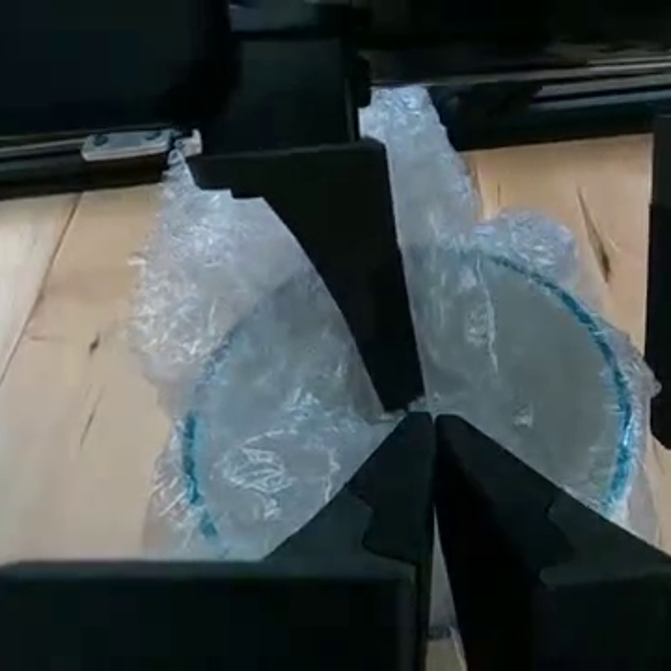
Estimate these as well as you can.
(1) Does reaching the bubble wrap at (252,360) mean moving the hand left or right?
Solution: Left
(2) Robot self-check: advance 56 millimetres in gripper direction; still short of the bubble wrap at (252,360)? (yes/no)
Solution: No
